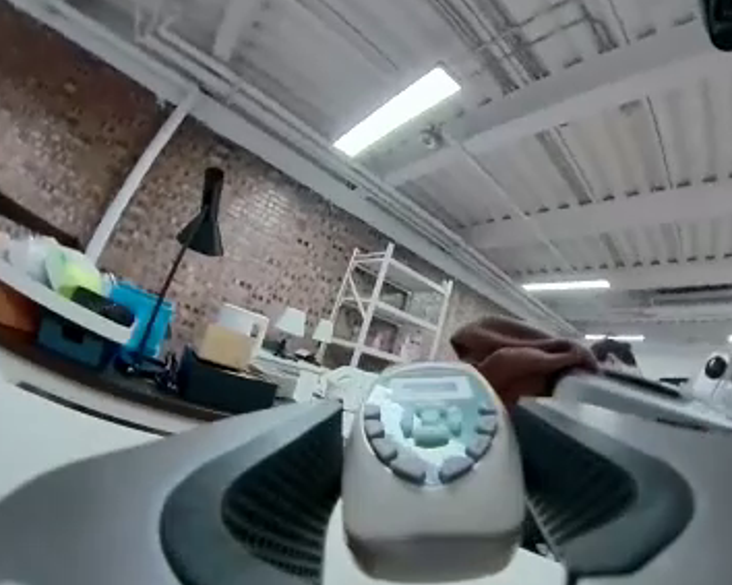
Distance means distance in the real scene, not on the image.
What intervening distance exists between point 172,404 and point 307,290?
8.390ft

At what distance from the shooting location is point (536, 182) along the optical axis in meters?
2.72

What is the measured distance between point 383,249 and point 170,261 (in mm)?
2200

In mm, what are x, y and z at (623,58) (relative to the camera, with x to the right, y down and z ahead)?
(1480, -1358, 1141)

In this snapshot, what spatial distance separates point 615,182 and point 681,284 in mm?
2154

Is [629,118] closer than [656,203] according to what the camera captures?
Yes

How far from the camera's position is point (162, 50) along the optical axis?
194.6cm

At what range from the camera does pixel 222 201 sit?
265.7 cm

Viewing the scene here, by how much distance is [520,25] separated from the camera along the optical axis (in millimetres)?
1335

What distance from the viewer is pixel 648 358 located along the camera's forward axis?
4.21 meters

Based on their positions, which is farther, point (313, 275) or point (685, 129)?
point (313, 275)

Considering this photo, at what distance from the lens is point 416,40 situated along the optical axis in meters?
1.72

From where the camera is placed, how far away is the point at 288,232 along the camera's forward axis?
3011mm

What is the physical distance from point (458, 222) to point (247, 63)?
3.06m

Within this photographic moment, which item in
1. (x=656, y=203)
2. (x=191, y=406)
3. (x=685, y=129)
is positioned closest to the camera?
(x=191, y=406)

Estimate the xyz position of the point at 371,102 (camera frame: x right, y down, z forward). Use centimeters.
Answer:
(0.4, -164.2, 241.8)

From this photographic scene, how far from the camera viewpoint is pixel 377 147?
117.08 inches

